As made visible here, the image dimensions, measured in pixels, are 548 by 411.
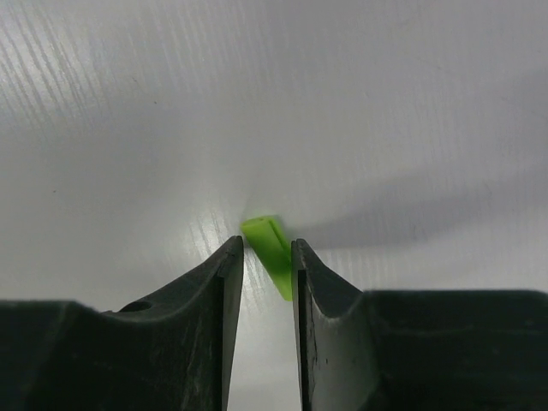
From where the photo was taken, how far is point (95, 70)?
132 mm

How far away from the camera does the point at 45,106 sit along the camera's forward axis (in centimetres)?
13.7

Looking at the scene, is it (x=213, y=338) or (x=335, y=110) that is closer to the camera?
(x=213, y=338)

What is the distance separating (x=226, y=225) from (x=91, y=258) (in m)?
0.069

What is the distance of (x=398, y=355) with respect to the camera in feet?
0.107

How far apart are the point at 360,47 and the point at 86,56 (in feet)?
0.348

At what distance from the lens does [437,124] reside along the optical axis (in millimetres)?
134

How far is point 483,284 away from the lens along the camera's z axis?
0.517 feet

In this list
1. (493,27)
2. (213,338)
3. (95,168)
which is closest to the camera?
(213,338)

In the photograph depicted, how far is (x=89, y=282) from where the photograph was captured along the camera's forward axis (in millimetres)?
165

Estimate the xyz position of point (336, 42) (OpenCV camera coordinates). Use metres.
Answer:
(0.021, -0.060, 0.125)

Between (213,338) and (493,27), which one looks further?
(493,27)

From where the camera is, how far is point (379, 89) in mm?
130

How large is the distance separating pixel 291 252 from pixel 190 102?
0.248 feet

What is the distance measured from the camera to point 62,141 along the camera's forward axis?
0.465ft

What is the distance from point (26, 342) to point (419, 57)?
0.457 feet

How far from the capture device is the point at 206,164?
0.143m

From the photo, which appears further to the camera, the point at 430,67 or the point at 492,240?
the point at 492,240

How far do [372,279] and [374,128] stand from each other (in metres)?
0.070

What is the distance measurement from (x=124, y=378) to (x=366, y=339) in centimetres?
3.1

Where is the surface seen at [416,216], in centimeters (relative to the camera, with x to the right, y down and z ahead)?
(6.0, 0.6, 14.7)

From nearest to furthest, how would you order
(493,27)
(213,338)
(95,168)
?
1. (213,338)
2. (493,27)
3. (95,168)

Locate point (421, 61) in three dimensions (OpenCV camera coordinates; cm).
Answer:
(5.3, -5.4, 12.6)
